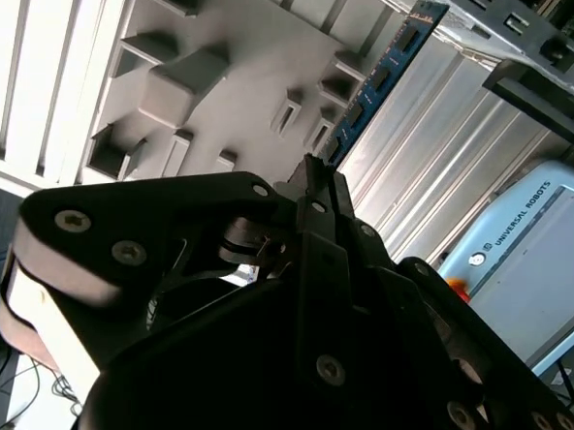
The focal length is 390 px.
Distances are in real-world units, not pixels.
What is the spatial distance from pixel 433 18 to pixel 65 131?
1.210 feet

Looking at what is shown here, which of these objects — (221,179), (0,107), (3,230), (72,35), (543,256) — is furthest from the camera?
(3,230)

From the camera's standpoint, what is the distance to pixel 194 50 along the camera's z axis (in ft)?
1.11

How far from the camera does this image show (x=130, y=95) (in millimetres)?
360

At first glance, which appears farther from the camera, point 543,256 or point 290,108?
point 543,256

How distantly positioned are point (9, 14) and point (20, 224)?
1.204 ft

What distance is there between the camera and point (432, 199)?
16.37 inches

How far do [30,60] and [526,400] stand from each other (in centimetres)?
43.4

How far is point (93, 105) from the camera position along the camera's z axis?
370 mm

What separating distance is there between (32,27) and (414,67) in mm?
342

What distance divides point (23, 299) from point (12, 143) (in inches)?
15.80

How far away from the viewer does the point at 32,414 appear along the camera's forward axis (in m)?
1.88

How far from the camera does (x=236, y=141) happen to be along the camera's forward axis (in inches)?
14.99

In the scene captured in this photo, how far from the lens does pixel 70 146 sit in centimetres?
39.6

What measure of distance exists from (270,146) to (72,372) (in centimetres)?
32.6

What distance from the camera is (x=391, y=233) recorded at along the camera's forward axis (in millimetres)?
440

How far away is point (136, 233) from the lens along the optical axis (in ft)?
0.27

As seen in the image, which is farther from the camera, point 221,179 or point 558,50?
point 558,50

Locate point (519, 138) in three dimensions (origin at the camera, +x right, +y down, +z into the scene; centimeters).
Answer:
(23.3, -7.7, 37.7)

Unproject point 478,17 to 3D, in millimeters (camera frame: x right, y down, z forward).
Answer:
(89, -92, 174)

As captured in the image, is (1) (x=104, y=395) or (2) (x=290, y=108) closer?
(1) (x=104, y=395)

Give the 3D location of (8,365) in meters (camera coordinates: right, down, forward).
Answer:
(-1.249, 0.676, 1.729)

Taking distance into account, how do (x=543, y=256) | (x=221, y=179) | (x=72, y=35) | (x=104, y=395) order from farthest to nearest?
(x=543, y=256), (x=72, y=35), (x=221, y=179), (x=104, y=395)
